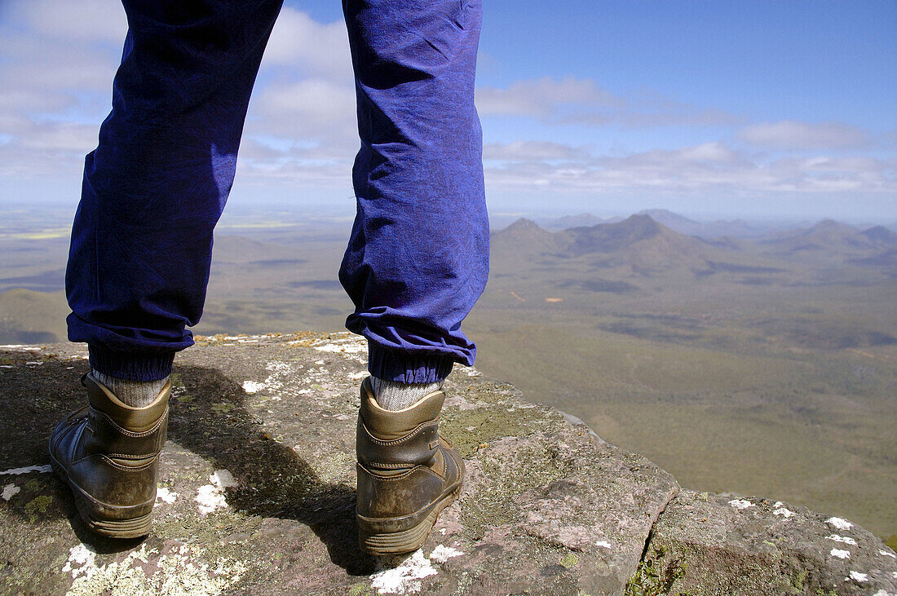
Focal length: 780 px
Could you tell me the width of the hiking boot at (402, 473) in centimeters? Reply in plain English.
That'd be about 12.0 centimeters.
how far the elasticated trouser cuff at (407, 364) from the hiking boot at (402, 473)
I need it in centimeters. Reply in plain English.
About 13.3 centimeters.
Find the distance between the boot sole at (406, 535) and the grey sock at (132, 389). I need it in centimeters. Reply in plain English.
Estimated: 34.7 centimeters.
